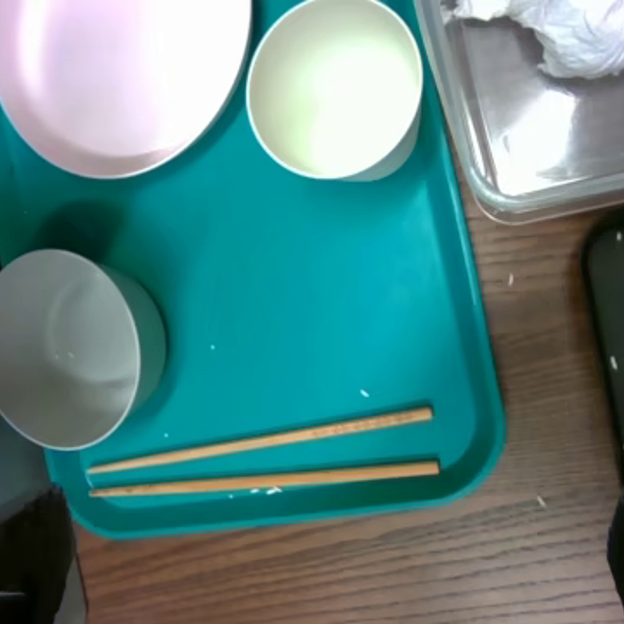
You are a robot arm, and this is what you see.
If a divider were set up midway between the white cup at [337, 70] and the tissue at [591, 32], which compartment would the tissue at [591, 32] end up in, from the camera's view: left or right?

right

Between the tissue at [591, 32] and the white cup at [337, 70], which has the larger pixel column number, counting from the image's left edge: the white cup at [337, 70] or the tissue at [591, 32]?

the tissue

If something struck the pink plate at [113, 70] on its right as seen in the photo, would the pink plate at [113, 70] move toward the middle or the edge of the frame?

the edge

